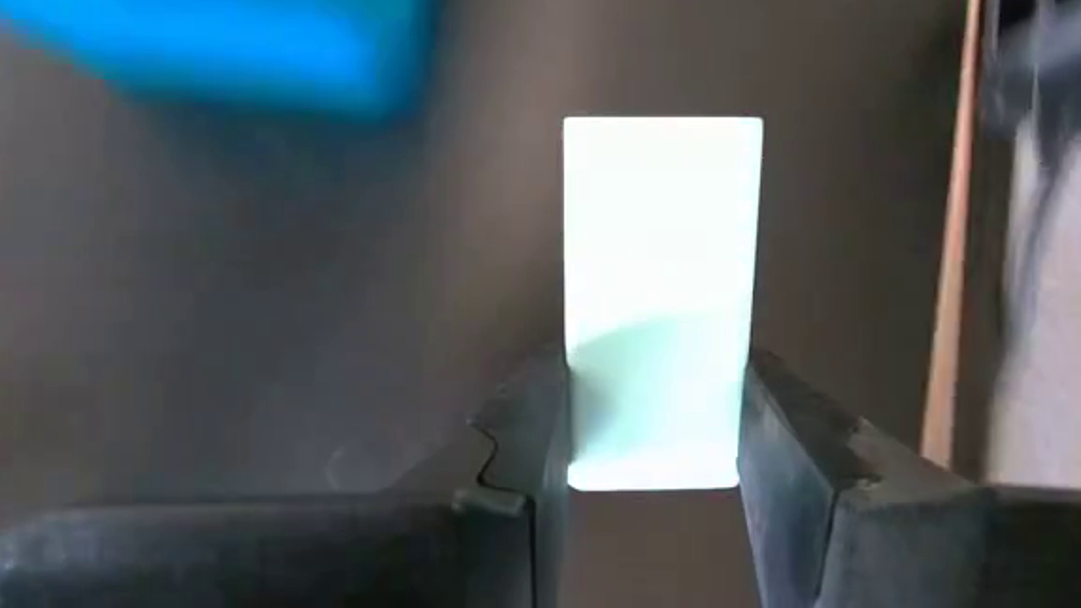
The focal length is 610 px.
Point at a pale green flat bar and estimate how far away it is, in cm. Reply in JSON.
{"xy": [661, 297], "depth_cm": 9.2}
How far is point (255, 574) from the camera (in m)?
0.04
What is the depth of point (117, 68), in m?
0.19
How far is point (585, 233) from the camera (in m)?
0.09
